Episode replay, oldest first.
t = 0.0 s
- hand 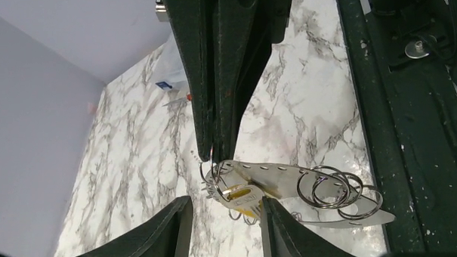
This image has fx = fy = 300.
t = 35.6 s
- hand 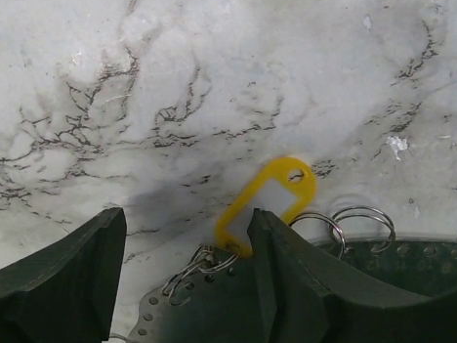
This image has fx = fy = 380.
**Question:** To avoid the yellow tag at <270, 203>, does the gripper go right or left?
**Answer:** left

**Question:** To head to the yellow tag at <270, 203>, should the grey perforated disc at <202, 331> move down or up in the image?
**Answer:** up

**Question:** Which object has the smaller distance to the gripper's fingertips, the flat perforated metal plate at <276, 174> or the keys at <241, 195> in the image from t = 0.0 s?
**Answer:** keys

